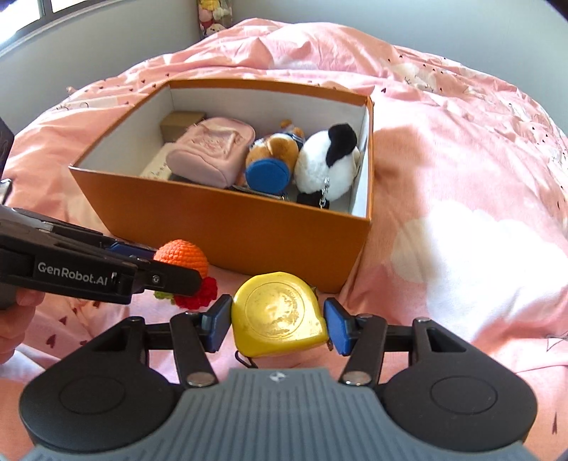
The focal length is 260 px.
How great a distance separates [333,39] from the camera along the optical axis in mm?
523

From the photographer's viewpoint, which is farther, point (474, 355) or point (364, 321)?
point (364, 321)

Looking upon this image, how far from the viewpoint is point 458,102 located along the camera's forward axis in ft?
1.77

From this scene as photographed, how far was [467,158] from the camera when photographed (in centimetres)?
23.0

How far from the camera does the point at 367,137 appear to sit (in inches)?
10.05

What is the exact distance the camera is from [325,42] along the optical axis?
526mm

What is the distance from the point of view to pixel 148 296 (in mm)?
250

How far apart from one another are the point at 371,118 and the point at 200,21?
213.1 cm

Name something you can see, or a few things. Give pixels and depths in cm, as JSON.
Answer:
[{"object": "yellow tape measure", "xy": [279, 314], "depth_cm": 13.3}]

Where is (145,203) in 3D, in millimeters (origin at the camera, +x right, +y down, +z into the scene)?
(-119, -32, 215)

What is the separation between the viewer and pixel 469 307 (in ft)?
0.49

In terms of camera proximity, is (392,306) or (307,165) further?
(307,165)

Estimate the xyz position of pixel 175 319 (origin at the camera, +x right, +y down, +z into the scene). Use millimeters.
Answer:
(-39, 30, 91)

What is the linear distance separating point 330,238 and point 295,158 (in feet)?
0.46

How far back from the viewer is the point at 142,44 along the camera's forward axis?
121.7cm

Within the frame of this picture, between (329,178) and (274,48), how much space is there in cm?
53.3

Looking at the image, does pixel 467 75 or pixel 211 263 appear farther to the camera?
pixel 467 75

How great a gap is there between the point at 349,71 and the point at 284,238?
21.51 inches
